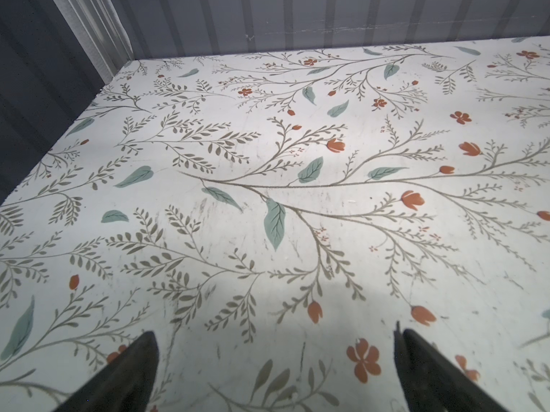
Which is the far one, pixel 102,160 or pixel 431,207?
pixel 102,160
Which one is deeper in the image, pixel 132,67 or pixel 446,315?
pixel 132,67
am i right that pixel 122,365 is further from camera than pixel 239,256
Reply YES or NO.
NO
